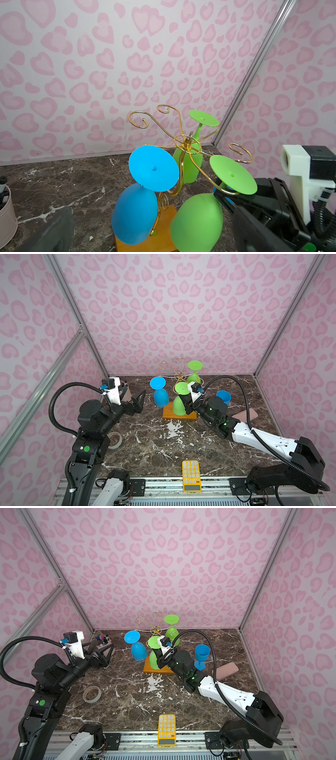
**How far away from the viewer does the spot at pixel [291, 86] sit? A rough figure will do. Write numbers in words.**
Seventy-eight centimetres.

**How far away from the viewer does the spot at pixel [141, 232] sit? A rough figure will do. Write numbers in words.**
Twenty-eight centimetres.

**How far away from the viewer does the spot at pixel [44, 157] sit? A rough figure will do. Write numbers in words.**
Fifty-seven centimetres.

